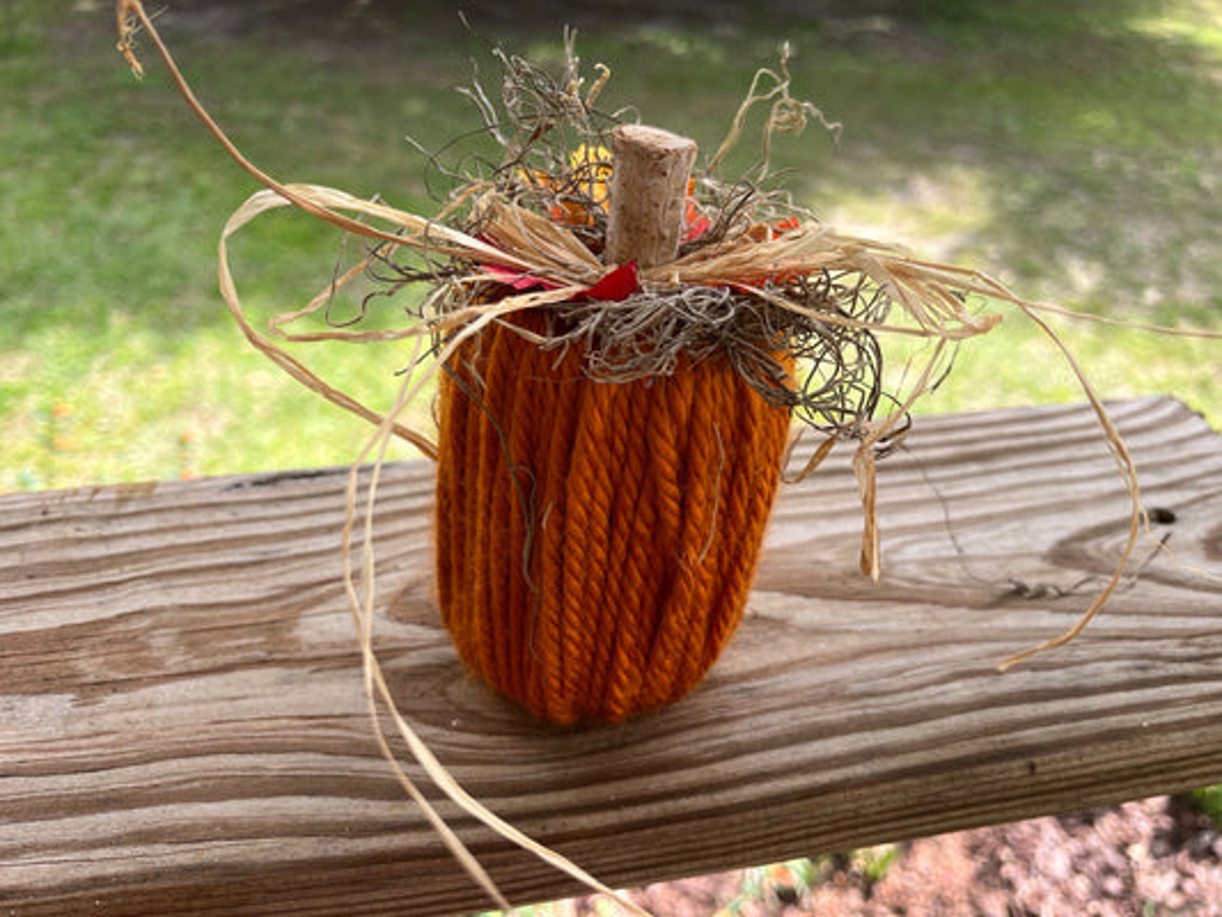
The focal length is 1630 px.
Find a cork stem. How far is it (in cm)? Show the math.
Pixel: (647, 196)
Opposite edges: (638, 267), (654, 129)
Size in the image = sqrt((654 - 638)^2 + (267 - 129)^2) = 139 px
Physical size ≈ 3.1 cm
Depth = focal length * physical size / size in the image = 1630 * 3.1 / 139 = 36.4 cm
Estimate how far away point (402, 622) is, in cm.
45.5
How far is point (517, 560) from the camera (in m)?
0.390
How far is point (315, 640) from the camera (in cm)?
44.6
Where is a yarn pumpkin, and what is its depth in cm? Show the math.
Pixel: (597, 521)
Opposite edges: (546, 319), (601, 718)
Size in the image = sqrt((601 - 546)^2 + (718 - 319)^2) = 403 px
Physical size ≈ 9.5 cm
Depth = focal length * physical size / size in the image = 1630 * 9.5 / 403 = 38.4 cm
